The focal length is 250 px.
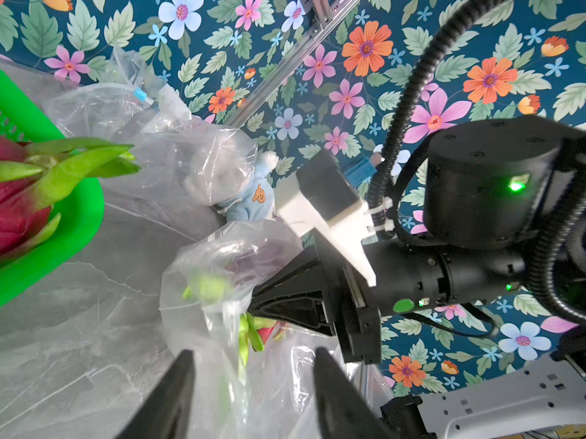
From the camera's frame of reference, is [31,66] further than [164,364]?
Yes

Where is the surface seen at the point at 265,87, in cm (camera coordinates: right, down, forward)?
(-8.9, -37.4, 73.9)

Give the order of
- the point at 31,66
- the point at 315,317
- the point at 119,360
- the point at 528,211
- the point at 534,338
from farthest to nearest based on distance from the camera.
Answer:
1. the point at 534,338
2. the point at 31,66
3. the point at 119,360
4. the point at 315,317
5. the point at 528,211

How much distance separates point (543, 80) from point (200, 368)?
31.78 inches

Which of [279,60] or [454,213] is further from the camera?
[279,60]

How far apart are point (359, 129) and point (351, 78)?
0.13m

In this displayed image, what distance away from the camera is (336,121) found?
0.72 metres

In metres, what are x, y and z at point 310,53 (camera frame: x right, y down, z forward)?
(0.043, -0.443, 0.713)

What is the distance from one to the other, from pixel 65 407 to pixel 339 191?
0.893ft

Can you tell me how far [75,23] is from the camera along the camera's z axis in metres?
0.32

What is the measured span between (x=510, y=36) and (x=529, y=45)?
0.04 metres

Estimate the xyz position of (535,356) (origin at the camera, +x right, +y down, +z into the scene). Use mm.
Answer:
(577, 310, 684)

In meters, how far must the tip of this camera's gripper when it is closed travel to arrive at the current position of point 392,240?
0.15

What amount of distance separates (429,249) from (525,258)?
2.20 inches

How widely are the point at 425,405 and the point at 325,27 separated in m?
0.80

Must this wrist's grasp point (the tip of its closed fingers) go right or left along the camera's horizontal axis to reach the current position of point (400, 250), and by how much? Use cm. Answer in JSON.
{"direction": "right", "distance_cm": 9.2}

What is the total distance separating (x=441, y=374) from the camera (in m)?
0.76

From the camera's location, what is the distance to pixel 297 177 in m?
0.15

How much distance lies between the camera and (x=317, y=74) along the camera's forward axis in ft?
2.35

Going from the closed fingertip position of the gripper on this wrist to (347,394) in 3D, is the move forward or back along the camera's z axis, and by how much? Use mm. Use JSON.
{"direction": "back", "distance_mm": 23}

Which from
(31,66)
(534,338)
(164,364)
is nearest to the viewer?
(164,364)

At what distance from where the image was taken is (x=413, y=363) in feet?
2.56

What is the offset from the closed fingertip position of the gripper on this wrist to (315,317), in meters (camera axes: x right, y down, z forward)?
(0.031, 0.024, 0.111)

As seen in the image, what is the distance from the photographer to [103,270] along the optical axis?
257 millimetres

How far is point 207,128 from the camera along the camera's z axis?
318 mm

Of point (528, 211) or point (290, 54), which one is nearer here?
point (528, 211)

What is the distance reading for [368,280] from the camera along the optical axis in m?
0.18
